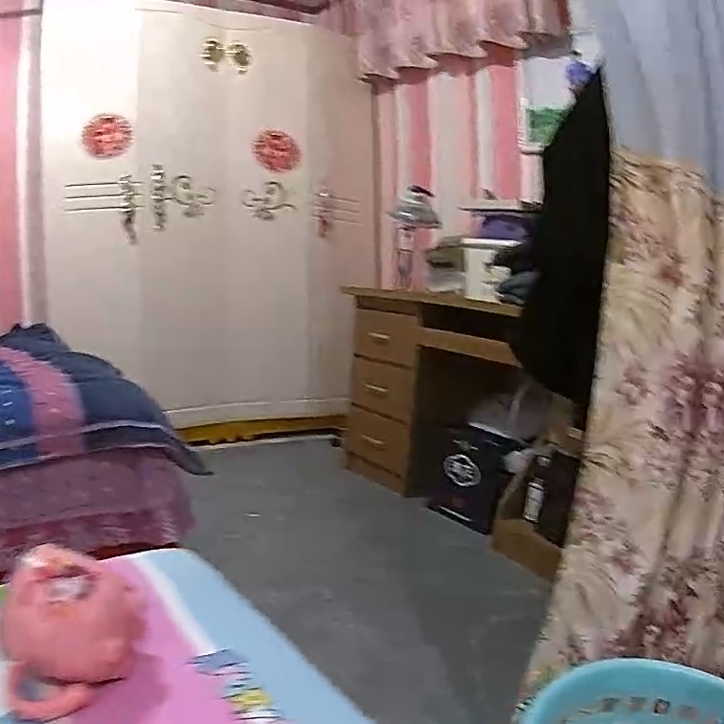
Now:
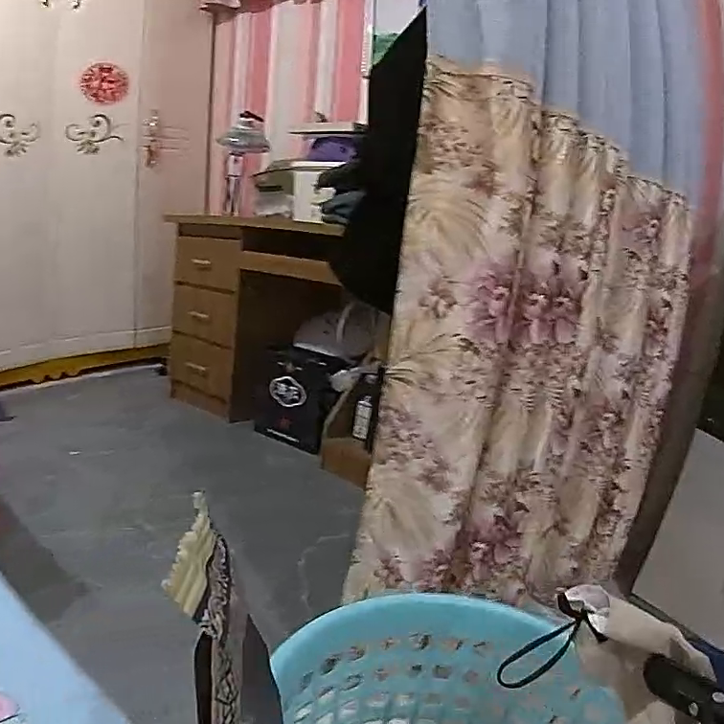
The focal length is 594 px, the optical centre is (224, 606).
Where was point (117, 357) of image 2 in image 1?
[290, 425]
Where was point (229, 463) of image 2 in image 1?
[404, 537]
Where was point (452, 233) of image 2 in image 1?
[645, 323]
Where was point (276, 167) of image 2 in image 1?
[447, 243]
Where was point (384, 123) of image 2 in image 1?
[563, 205]
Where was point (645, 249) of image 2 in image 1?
out of view
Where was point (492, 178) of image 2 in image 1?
[678, 270]
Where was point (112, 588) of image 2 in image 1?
hidden
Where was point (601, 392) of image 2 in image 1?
out of view
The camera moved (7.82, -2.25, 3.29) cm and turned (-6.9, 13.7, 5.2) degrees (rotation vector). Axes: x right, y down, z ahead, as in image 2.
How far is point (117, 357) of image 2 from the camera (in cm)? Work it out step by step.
Same point in image 1: (290, 425)
Lens distortion: too large to triangulate
Depth by eye ≈ 253.0 cm
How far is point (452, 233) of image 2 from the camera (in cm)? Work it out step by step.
Same point in image 1: (645, 323)
Lens distortion: too large to triangulate
Depth by eye ≈ 54.2 cm
